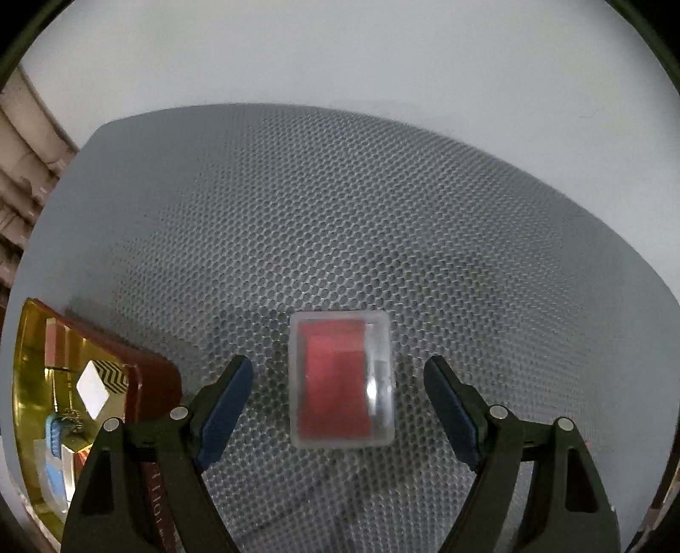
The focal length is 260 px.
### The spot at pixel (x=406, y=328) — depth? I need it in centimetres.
I'd say 14.4 centimetres.

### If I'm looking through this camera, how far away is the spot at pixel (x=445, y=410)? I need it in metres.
It's 0.087 metres away.

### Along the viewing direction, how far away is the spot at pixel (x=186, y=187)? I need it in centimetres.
Approximately 17.9 centimetres.

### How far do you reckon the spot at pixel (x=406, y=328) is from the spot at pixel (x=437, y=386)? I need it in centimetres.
roughly 5.1 centimetres

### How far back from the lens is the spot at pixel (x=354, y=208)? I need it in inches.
The spot at pixel (x=354, y=208) sits about 6.7 inches away.

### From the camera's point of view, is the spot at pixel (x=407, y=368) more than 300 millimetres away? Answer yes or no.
no

